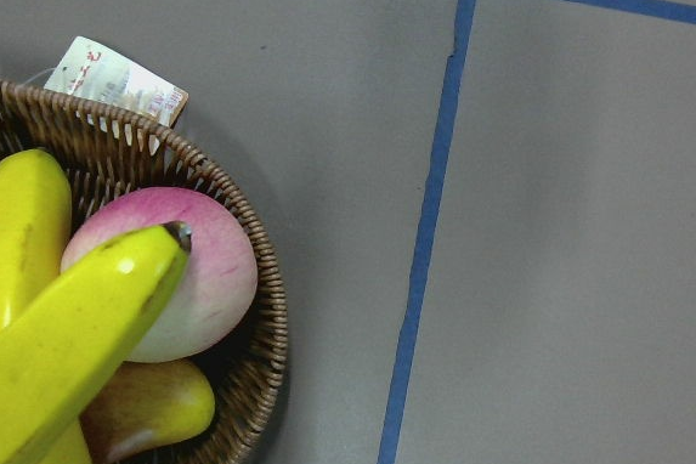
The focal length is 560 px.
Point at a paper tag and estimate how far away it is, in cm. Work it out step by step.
Position in the image: (91, 71)
Endpoints: (60, 61), (185, 102)
Size in pixels = sqrt((185 - 60)^2 + (102 - 61)^2) = 132 px
Real size ≈ 7.3 cm
Depth = focal length * real size / size in pixels = 560 * 7.3 / 132 = 31.0 cm
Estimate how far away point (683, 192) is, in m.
0.324
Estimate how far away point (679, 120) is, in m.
0.322
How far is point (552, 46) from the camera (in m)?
0.319
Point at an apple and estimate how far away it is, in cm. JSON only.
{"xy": [210, 301], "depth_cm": 24.8}
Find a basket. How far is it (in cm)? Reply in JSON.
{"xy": [113, 152], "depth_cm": 29.7}
